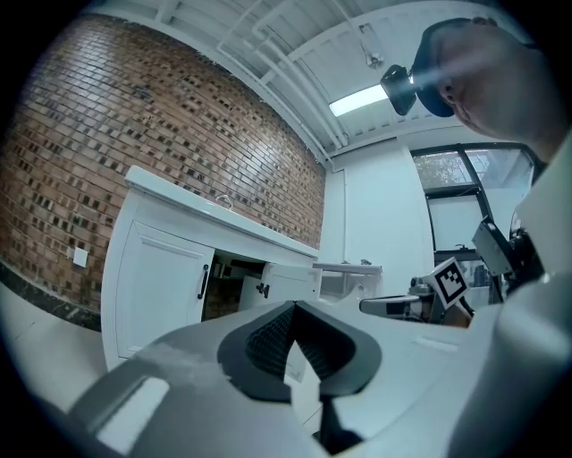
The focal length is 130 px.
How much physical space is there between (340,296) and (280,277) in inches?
45.06

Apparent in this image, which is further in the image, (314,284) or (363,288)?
(363,288)

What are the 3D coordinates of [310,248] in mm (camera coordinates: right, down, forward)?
(144, 114, 846)

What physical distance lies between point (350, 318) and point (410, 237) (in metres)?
1.674

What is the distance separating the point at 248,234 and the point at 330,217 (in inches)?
60.65

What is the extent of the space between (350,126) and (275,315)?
8.657 ft

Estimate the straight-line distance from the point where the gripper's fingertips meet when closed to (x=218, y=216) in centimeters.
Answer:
43.9

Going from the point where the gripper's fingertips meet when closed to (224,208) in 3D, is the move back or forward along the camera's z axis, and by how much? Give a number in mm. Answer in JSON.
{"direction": "forward", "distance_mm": 361}

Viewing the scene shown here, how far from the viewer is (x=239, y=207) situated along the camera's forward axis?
40.89 inches

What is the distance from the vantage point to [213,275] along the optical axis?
71.5 cm

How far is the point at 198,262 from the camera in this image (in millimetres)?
421

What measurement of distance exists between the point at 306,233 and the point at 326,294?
2.543ft

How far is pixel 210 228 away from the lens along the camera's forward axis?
0.463m

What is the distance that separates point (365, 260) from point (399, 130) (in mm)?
2085

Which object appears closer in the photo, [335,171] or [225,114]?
[225,114]

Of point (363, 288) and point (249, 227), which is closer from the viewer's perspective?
point (249, 227)

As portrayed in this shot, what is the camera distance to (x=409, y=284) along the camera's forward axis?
1025mm

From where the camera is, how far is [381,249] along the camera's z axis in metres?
1.331

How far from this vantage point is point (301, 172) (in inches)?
66.11

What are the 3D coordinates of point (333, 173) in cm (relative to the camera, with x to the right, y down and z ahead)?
(76.2, -94.0, 208.9)

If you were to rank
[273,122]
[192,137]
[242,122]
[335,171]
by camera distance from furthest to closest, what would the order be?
[335,171]
[273,122]
[242,122]
[192,137]

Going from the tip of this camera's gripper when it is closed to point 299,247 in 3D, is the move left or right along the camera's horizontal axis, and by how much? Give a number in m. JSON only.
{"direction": "right", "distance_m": 0.060}

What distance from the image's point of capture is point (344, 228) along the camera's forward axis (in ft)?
5.573

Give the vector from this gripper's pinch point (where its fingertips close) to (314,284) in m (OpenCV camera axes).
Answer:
(0.084, 0.136, 0.341)

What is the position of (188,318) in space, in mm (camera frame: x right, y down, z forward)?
(-352, 313, 361)

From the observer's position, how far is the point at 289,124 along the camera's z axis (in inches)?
62.92

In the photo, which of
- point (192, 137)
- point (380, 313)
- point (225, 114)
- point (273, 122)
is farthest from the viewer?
point (273, 122)
